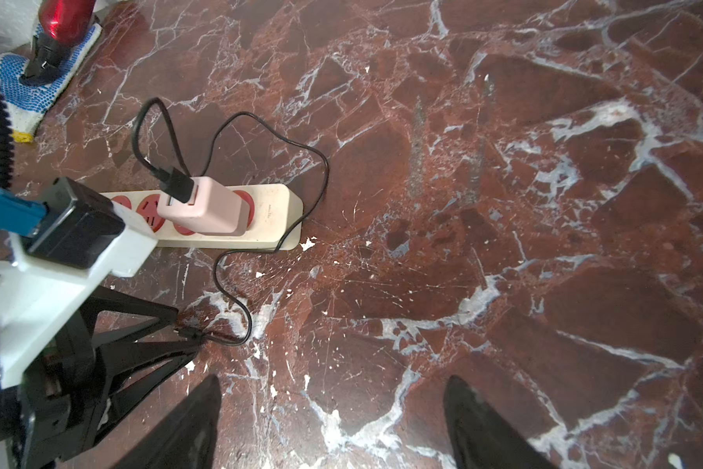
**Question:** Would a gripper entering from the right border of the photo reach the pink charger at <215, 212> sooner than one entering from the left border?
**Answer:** no

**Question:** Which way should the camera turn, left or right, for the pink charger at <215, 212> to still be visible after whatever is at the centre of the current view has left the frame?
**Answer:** left

